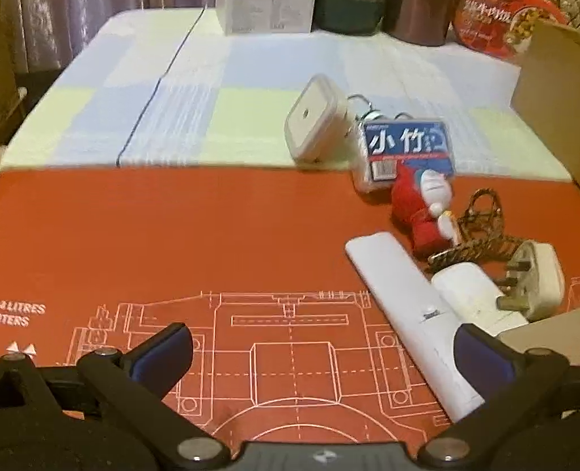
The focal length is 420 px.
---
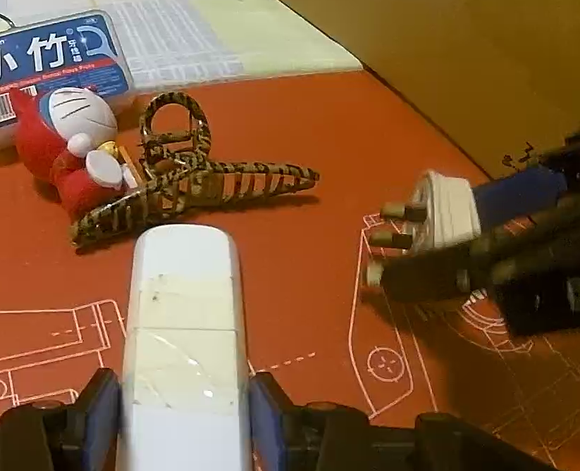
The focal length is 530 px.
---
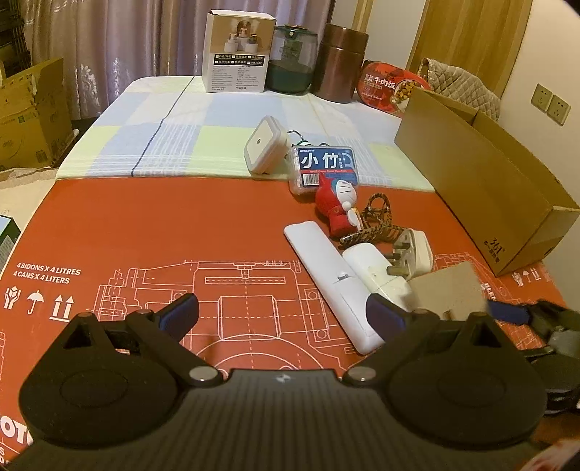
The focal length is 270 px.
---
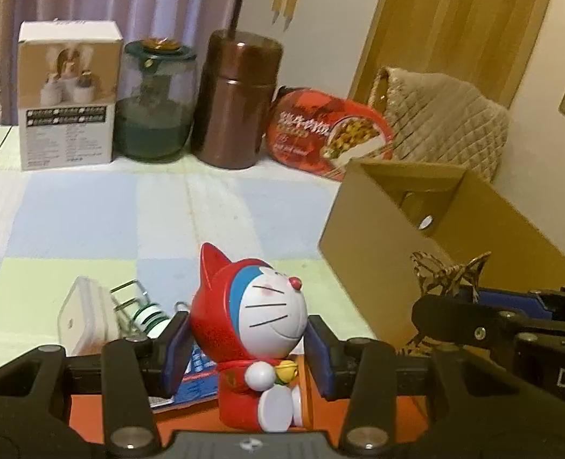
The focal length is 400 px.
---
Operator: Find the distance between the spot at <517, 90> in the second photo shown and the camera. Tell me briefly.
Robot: Estimated at 0.251 meters.
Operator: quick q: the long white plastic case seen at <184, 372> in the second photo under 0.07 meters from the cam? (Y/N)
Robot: N
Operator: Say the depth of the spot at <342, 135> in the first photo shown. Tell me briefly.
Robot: Around 0.335 meters.
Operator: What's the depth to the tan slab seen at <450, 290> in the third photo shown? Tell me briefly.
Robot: Somewhere near 0.197 meters.
